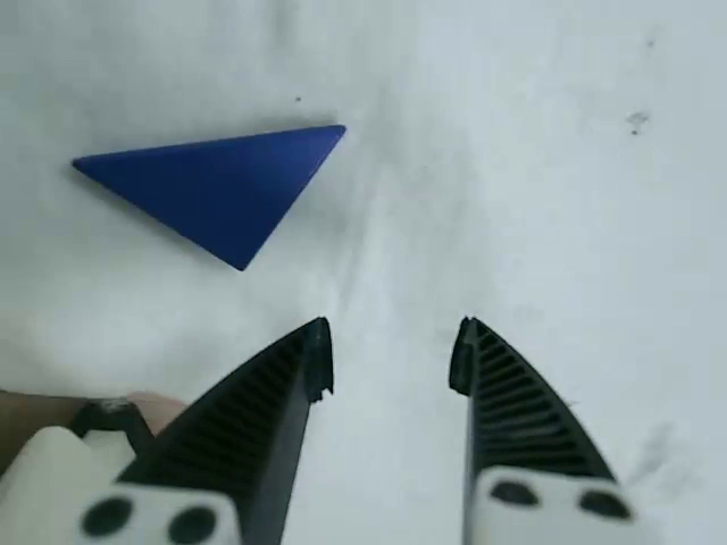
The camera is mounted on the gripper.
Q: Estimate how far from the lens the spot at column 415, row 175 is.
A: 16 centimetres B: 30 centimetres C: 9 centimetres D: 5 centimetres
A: A: 16 centimetres
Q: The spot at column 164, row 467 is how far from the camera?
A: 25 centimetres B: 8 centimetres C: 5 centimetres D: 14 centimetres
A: B: 8 centimetres
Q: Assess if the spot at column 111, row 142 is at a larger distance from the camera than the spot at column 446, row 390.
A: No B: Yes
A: A: No
